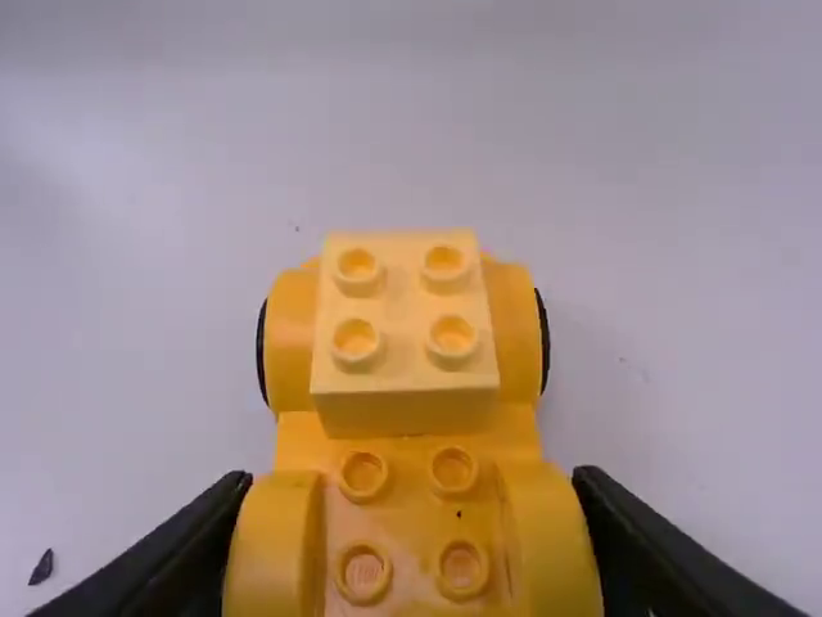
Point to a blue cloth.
can't see any blue cloth
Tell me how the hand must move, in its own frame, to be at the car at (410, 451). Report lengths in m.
left by 0.001, up by 0.014, back by 0.003
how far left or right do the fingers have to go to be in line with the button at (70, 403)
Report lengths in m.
can't see any button
